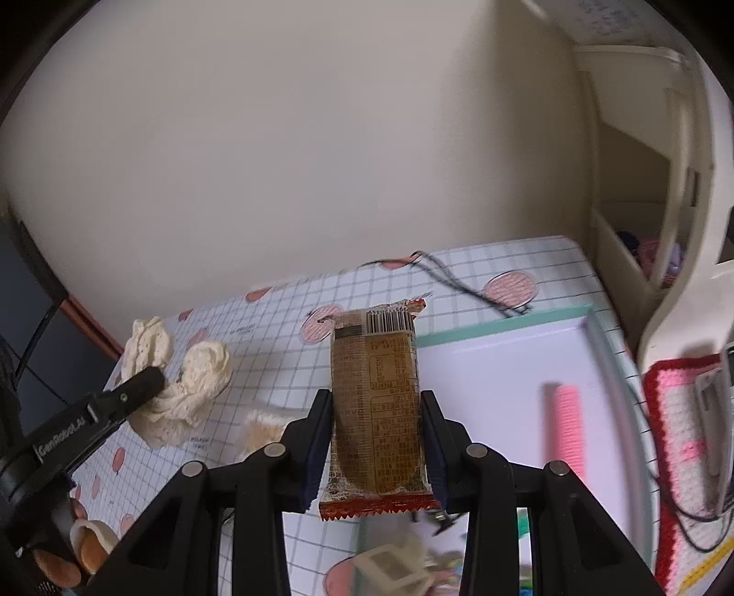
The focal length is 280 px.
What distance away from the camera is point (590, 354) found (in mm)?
212

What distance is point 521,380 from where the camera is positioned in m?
0.230

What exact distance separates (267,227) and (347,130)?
247mm

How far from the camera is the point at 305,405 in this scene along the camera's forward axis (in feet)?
1.021

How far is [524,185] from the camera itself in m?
0.358

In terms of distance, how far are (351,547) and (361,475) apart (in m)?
0.165

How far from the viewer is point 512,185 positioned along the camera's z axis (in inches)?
14.35

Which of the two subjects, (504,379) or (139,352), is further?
(504,379)

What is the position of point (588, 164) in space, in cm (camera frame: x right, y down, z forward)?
(33.8, -24.8, 29.1)

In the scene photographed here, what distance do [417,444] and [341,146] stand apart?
1.380 feet

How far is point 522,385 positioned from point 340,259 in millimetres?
412

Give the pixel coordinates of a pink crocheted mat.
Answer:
[679, 440]

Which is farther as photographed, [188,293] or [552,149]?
[188,293]

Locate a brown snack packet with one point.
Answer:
[376, 404]

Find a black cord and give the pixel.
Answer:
(464,287)

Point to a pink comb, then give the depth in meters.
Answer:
(567,422), 0.169 meters

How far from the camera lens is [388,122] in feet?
1.084

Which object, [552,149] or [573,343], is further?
[552,149]

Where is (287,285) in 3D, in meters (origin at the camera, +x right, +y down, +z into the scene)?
(-0.155, -0.069, 0.500)

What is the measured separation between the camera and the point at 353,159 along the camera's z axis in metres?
0.384

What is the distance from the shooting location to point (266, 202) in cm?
46.0
